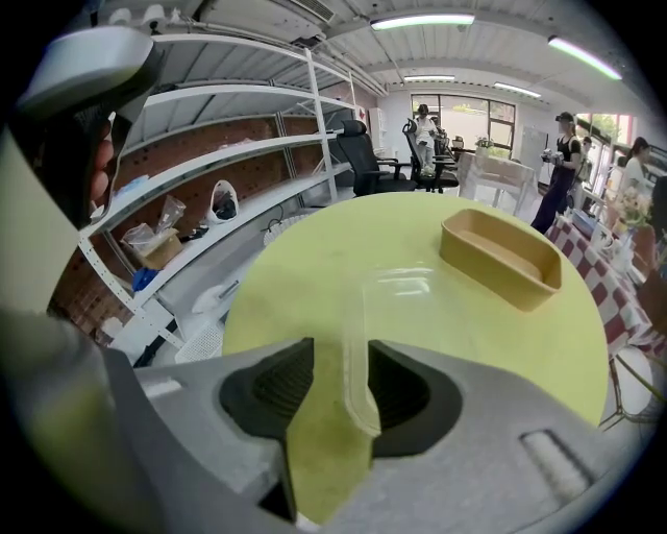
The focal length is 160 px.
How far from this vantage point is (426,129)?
2.14 metres

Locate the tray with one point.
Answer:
(500, 260)

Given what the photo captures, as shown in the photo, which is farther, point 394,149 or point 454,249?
point 394,149

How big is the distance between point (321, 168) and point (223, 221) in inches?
54.41

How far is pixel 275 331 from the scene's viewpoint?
6.40 inches

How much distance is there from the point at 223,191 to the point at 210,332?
969 mm

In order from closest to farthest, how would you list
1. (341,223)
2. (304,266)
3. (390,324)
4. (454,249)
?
(390,324), (454,249), (304,266), (341,223)

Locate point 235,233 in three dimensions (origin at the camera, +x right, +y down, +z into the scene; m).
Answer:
(-1.096, -0.306, 1.511)

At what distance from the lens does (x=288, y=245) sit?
0.29m

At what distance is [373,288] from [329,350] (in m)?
0.09

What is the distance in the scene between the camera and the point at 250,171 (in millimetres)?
1510

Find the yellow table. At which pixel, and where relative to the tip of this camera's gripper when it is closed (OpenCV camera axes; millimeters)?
(292, 260), offset (-67, -55, 150)

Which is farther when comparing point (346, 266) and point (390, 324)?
point (346, 266)

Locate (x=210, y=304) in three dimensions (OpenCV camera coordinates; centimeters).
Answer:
(-89.6, 30.0, 91.9)

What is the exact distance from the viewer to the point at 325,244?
273mm

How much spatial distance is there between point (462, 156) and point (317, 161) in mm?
2145

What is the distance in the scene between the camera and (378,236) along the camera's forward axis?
0.27 meters

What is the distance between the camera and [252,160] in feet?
4.84

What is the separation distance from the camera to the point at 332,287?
0.651 feet
